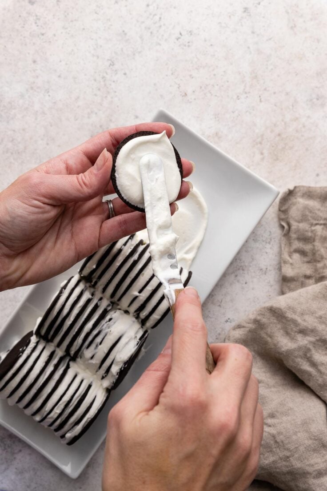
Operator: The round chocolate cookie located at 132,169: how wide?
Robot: 0.057 m
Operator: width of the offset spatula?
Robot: 0.019 m
